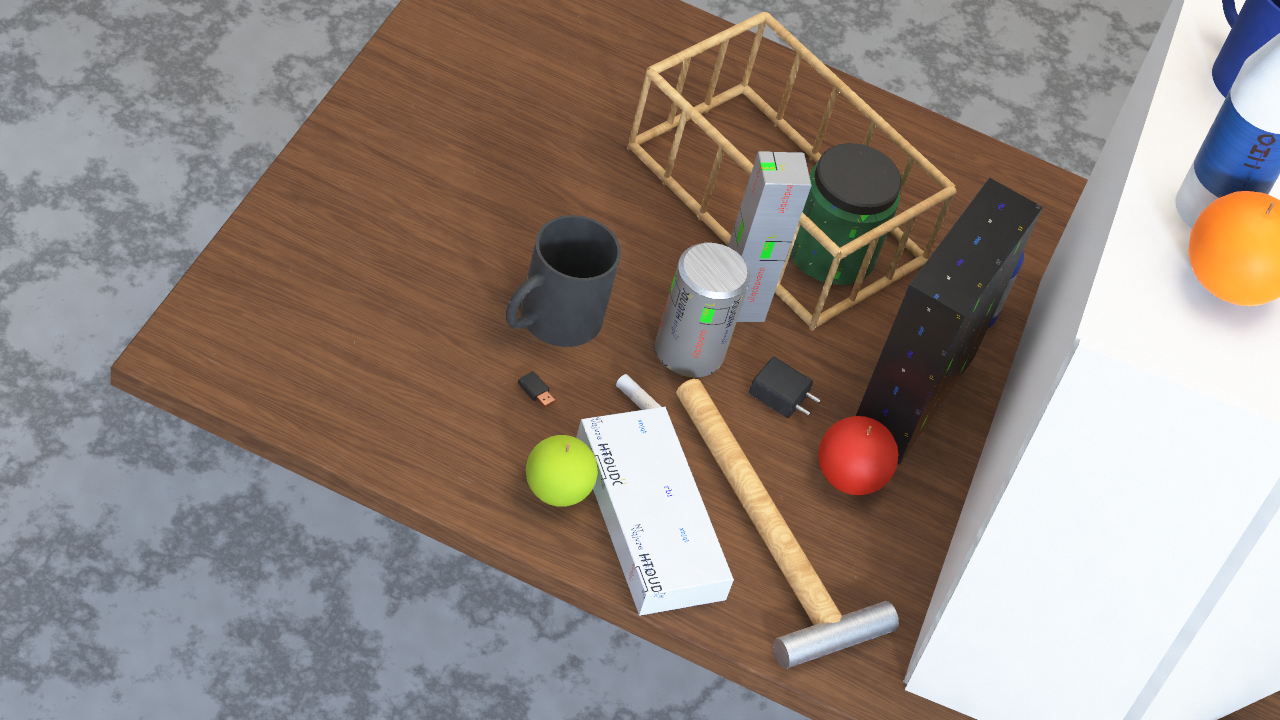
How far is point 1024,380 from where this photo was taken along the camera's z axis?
6.944 feet

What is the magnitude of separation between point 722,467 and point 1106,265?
51.1 centimetres

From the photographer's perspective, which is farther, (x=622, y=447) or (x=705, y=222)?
(x=705, y=222)

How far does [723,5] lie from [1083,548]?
5.775ft

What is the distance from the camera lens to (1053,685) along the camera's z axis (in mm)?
2048

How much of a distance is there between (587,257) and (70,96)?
1.159 meters

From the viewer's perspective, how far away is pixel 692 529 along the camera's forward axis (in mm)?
2146

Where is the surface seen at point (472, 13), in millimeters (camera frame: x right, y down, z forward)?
(-171, -354, 2543)

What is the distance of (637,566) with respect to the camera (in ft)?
6.927

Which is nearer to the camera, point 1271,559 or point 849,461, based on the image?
point 1271,559

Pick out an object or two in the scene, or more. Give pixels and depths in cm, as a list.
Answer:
- plug (536,389): 224.2 cm
- mug (567,282): 222.1 cm

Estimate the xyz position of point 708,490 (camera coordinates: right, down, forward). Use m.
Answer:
(0.061, 0.116, 2.218)

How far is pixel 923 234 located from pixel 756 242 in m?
0.270

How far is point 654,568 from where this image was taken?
2113mm

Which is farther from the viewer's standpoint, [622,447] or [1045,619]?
[622,447]

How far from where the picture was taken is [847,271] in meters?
2.378

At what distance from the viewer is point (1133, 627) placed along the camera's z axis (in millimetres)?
1961

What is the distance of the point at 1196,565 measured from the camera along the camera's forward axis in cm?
188.4
